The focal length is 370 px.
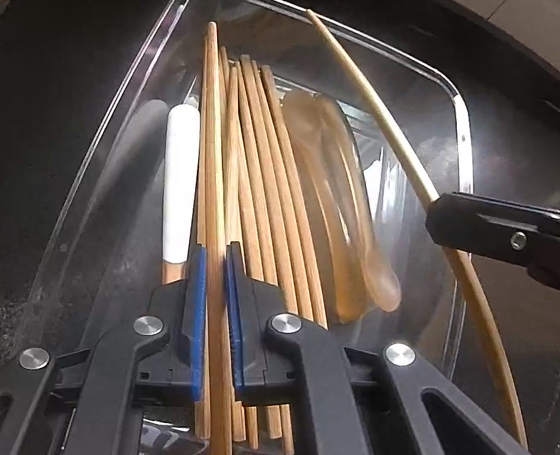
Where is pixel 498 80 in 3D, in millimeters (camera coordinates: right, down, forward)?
(268, -156, 352)

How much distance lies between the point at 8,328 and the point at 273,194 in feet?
0.538

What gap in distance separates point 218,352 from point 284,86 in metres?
0.185

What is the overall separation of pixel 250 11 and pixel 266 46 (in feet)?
0.093

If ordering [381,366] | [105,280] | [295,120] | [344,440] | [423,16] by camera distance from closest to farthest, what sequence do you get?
[344,440], [381,366], [105,280], [295,120], [423,16]

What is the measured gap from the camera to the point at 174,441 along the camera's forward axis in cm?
16.5

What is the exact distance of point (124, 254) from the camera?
17.6 cm

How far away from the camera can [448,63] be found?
31.9cm

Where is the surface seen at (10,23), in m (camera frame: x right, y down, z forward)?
(-0.192, -0.144, 0.180)

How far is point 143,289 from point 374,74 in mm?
207

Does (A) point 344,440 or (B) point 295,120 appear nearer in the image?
(A) point 344,440

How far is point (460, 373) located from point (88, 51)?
0.370 metres

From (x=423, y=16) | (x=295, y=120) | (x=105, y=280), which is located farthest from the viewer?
(x=423, y=16)

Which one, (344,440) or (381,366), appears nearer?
(344,440)

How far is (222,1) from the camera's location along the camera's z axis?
0.188m

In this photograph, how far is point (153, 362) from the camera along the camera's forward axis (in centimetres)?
7.6

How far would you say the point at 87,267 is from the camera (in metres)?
0.167

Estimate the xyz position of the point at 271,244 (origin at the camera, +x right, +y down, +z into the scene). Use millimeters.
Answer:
(-4, 8, 187)

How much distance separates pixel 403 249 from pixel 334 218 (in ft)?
0.224

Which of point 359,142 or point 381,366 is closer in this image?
point 381,366

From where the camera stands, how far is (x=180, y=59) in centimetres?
19.3

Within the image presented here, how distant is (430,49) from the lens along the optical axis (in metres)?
0.312

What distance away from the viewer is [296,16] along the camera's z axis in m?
0.206
